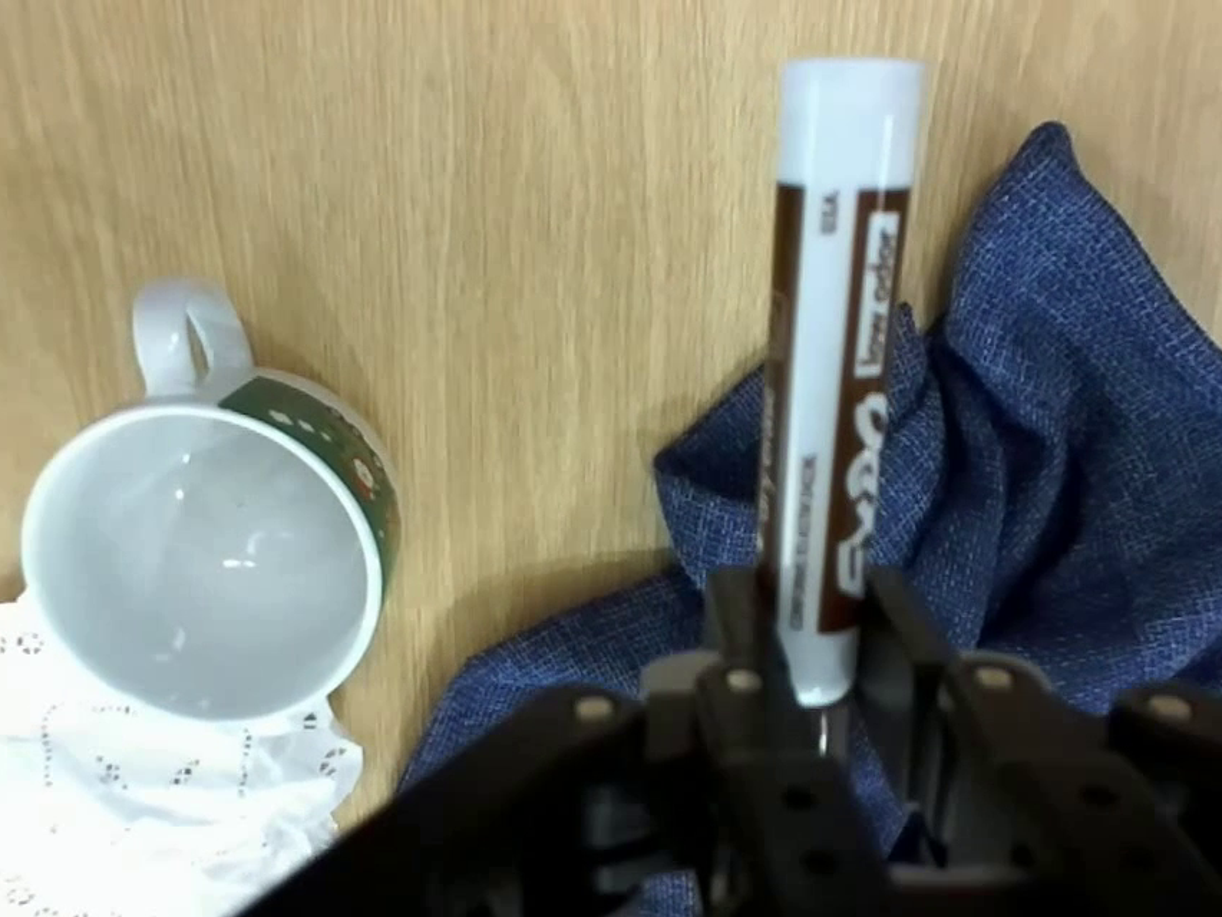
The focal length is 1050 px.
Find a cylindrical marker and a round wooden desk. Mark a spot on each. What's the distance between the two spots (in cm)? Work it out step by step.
Cylindrical marker: pixel (839, 378), depth ≈ 14.2 cm
Round wooden desk: pixel (504, 188), depth ≈ 38.7 cm
Offset across the image ≈ 12.4 cm
Depth offset = 38.7 - 14.2 = 24.5 cm
Distance = √(offset across the image² + depth offset²) = √(12.4² + 24.5²) = 27.5 cm
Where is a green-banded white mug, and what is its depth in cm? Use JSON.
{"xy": [205, 546], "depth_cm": 42.7}
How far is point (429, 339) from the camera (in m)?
0.41
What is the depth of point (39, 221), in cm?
39.2
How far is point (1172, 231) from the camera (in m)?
0.40
